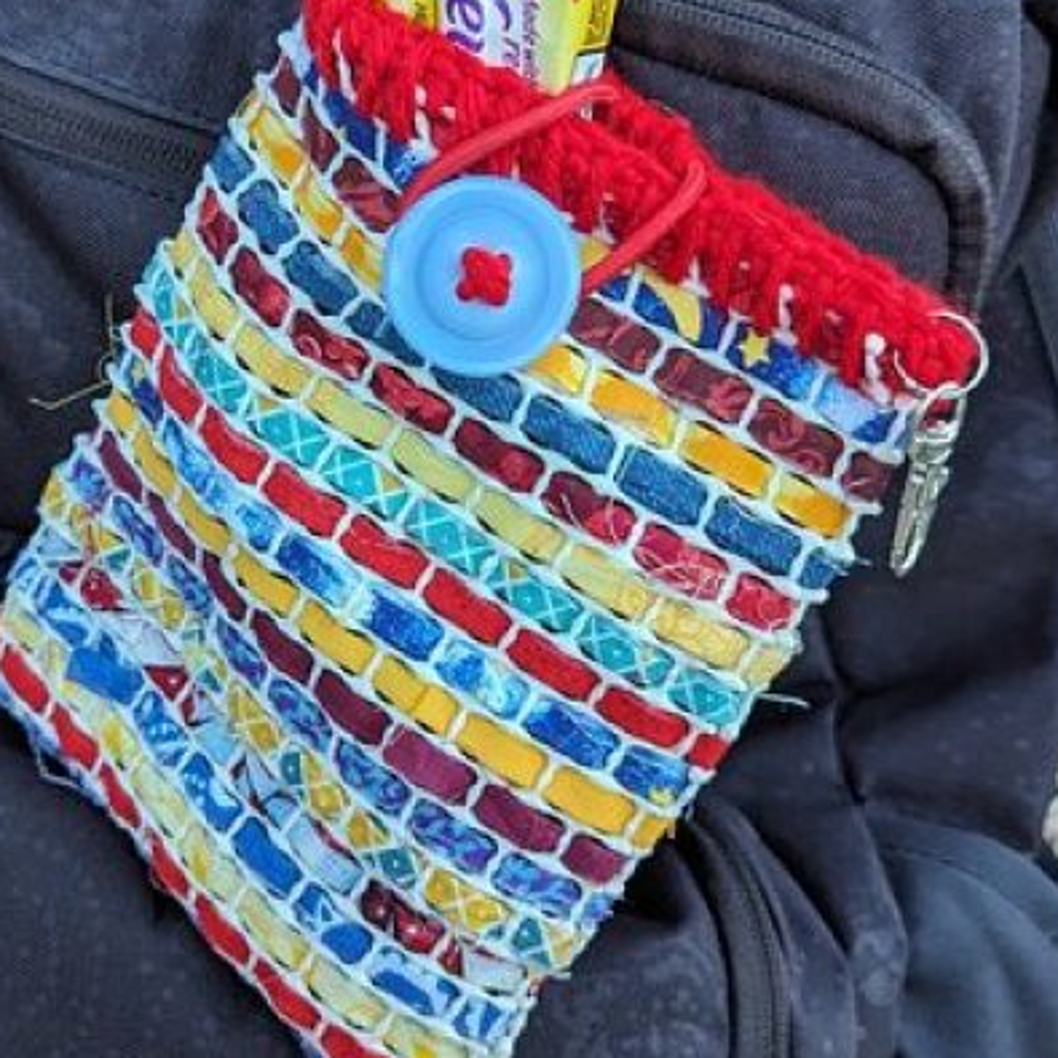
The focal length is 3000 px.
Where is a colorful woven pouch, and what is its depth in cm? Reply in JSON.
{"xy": [440, 545], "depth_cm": 55.1}
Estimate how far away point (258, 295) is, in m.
0.565
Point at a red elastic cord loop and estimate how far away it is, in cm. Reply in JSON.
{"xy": [542, 121], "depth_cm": 52.9}
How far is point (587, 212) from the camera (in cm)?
53.1
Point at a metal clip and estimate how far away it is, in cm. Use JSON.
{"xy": [933, 459], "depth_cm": 55.3}
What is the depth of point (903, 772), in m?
0.664
